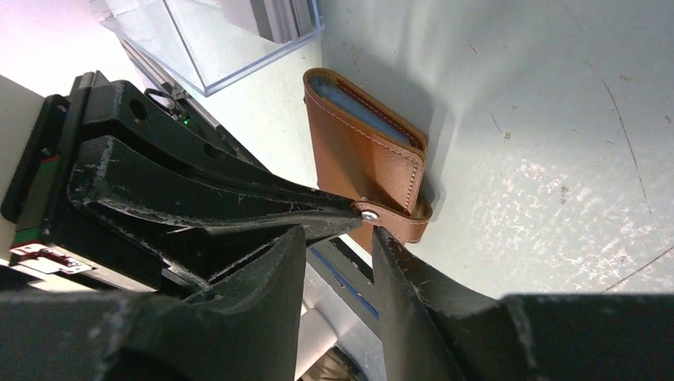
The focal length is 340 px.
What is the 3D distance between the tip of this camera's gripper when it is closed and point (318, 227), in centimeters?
2.2

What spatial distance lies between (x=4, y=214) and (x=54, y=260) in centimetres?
1.8

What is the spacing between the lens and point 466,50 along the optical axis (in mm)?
110

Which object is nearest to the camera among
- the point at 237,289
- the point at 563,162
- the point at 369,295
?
the point at 237,289

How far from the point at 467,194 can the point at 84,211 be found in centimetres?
13.9

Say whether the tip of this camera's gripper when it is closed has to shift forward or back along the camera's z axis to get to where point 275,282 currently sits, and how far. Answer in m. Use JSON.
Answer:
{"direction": "back", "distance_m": 0.064}

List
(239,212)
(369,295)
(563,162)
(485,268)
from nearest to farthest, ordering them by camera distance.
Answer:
(563,162) < (239,212) < (485,268) < (369,295)

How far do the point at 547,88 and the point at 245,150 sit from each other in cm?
33.4

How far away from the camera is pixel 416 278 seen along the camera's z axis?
8.8cm

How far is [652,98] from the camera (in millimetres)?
80

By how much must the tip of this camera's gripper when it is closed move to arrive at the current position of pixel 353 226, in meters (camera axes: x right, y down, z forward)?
(0.008, 0.001, 0.030)

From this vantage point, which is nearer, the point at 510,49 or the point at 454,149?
the point at 510,49

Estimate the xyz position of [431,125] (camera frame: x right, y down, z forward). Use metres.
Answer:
(0.038, -0.027, 0.141)

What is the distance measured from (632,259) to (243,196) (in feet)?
0.453

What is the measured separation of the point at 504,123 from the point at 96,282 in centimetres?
14.5

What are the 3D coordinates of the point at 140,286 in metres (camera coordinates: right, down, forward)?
(-0.070, 0.033, 0.119)

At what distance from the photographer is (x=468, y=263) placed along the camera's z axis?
178mm

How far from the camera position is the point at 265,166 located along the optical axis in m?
0.362

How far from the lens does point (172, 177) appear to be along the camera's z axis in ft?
0.393

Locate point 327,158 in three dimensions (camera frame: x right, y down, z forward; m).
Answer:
(-0.007, -0.019, 0.189)

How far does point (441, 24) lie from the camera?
0.364ft

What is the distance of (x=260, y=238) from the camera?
0.160 m

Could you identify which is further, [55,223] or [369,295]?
[369,295]

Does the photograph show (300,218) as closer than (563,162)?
No

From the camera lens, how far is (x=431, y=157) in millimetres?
152

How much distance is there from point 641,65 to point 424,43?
0.062 m

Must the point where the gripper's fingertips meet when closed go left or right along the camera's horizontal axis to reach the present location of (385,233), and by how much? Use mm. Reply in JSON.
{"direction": "right", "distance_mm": 18}
